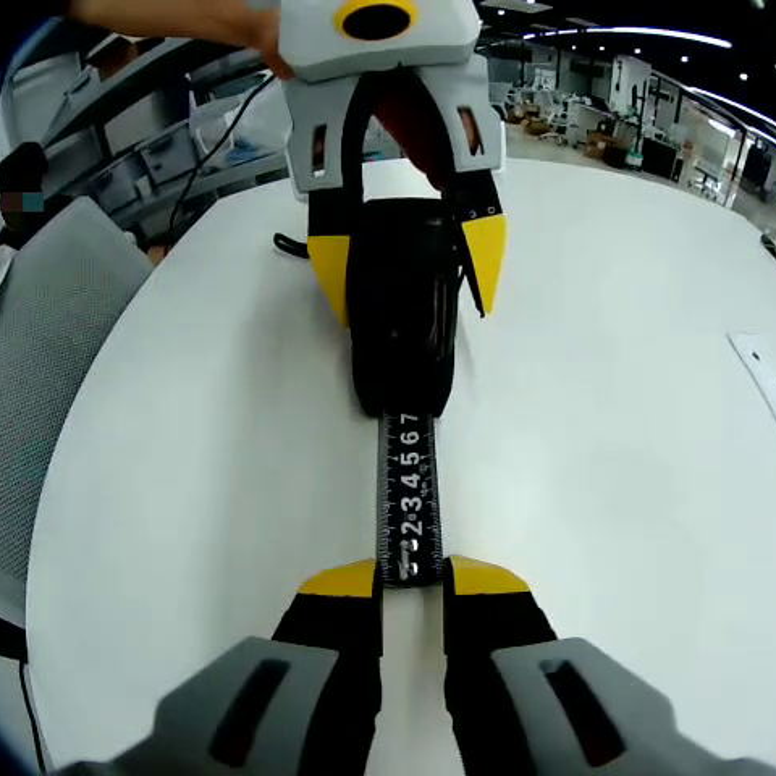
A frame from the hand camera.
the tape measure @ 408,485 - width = 2.2 cm.
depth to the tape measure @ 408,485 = 12.9 cm.
